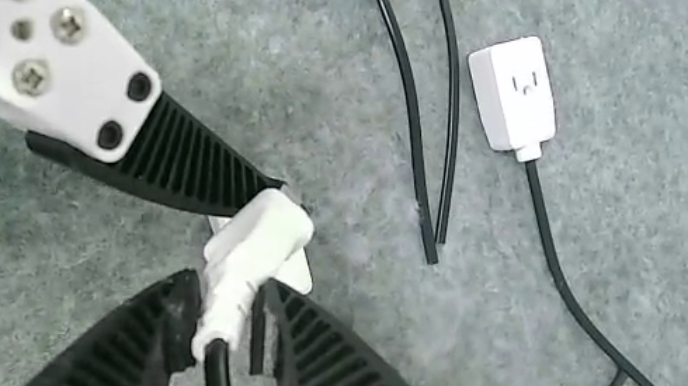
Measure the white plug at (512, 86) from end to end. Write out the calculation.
Actual span ≈ 5.4 cm
Edges: (502, 44), (529, 159)
Apparent span = √((529 − 502)² + (159 − 44)²) = 118 px
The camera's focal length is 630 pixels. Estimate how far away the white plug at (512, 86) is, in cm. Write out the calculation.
Distance = focal length × actual span / apparent span = 630 × 5.4 / 118 = 28.8 cm
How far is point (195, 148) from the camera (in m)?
0.17
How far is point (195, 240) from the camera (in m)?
0.26
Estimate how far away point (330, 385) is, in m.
0.10
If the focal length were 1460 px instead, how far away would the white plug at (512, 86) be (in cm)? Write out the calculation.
Distance = focal length × actual span / apparent span = 1460 × 5.4 / 118 = 66.8 cm
